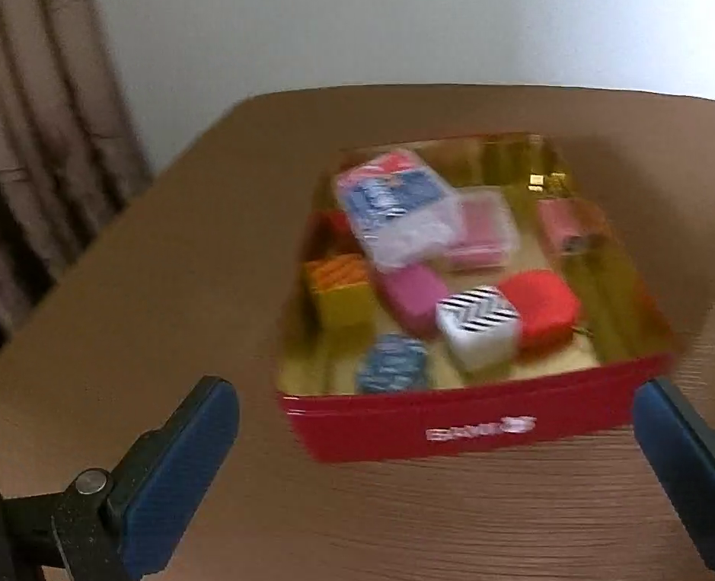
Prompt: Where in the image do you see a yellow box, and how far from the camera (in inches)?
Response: (342, 295), 11.0 inches

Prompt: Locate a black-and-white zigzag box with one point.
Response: (480, 327)

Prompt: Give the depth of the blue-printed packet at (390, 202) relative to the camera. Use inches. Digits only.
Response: 11.7

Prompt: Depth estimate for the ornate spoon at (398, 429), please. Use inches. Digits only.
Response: Ornate spoon not found.

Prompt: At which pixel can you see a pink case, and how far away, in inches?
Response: (414, 295), 11.4 inches

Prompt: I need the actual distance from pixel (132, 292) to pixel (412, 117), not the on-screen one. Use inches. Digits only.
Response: 14.4

